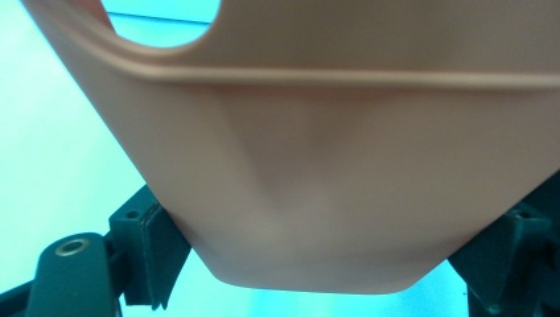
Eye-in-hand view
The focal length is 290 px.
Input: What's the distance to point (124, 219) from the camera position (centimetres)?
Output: 6.6 cm
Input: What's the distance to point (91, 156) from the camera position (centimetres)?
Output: 21.2 cm
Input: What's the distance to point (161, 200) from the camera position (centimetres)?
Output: 6.9 cm
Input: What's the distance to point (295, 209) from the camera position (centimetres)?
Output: 6.6 cm
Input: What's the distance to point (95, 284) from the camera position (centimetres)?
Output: 5.4 cm
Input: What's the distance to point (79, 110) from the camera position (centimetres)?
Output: 23.2 cm
